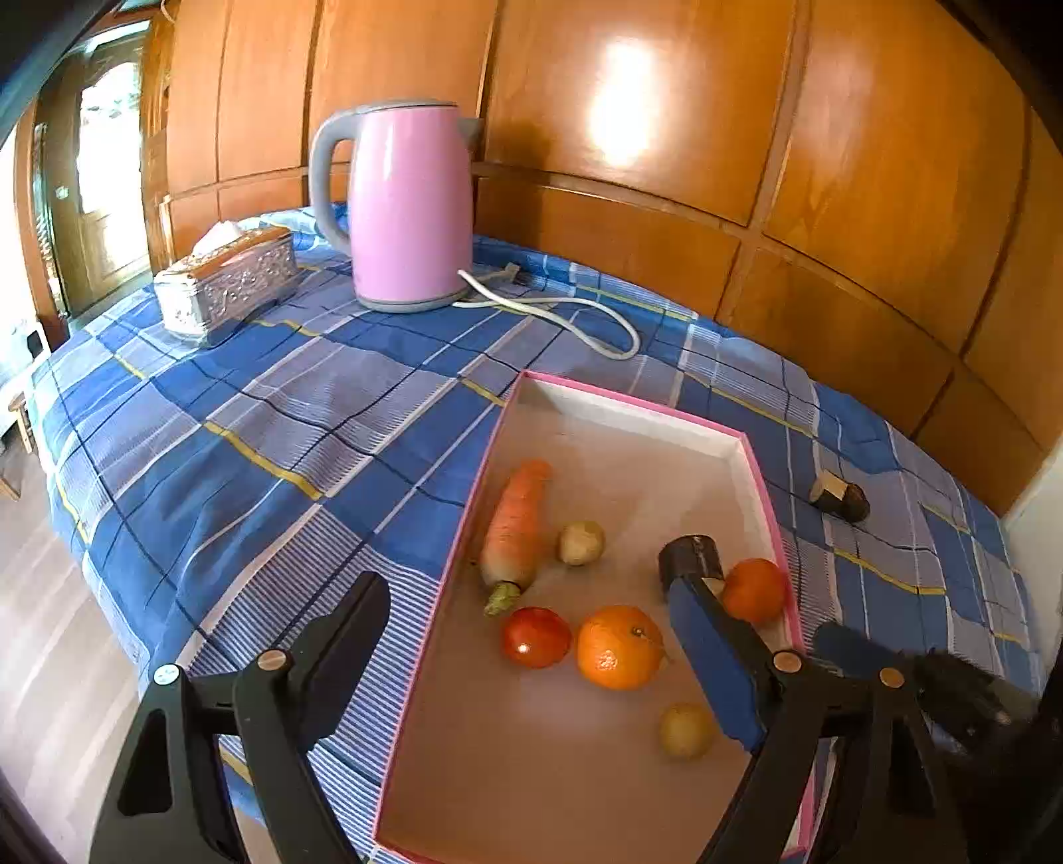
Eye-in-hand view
width of the carrot @ (511, 553)? A rough figure will do. Say it as you would aloud. -> three centimetres
Work out how far the carrot @ (511, 553) is from the camera's viewpoint. A rough figure will do. Say it as you would aloud. -> eighteen centimetres
i wonder if the small potato @ (581, 541) is wider than 1 centimetre
Answer yes or no. -> yes
Work out how far the carrot @ (511, 553) is from the tomato @ (537, 637). A rough figure will do. Say it as you would aloud. -> four centimetres
